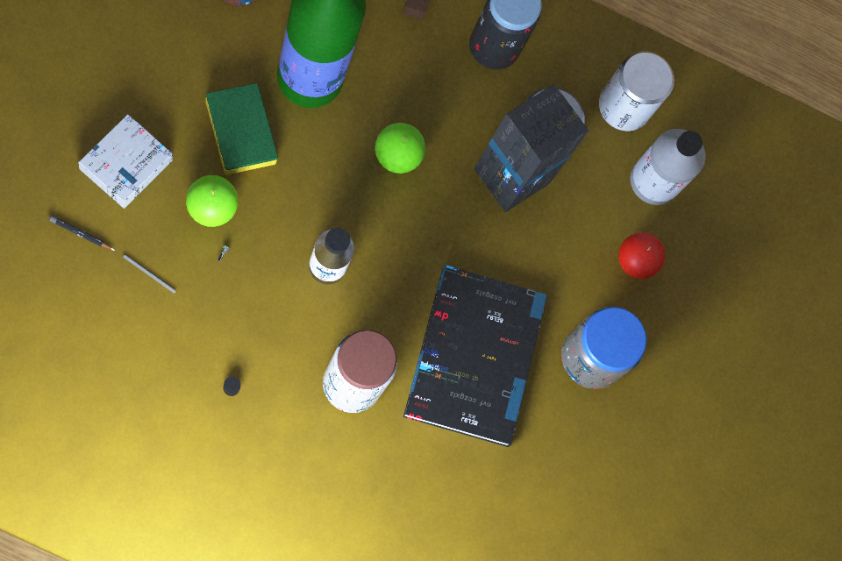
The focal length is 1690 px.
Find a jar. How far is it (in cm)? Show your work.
Position in the image: (360, 371)
Edges: (334, 354), (385, 388)
Size in pixels = √((385 − 334)² + (388 − 354)²) = 61 px
True size ≈ 7.2 cm
Distance = focal length × true size / size in pixels = 1690 × 7.2 / 61 = 199.5 cm
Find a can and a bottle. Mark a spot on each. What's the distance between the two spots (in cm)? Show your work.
Can: at (636, 90), depth ≈ 217.7 cm
Bottle: at (667, 166), depth ≈ 214.9 cm
Offset in the image plane ≈ 10.6 cm
Depth offset = 217.7 − 214.9 = 2.8 cm
Distance = √(offset in the image plane² + depth offset²) = √(10.6² + 2.8²) = 11.0 cm
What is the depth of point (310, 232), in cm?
217.2
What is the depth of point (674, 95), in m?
2.31
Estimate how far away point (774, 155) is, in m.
2.31
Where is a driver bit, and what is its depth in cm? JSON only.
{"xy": [149, 273], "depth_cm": 212.0}
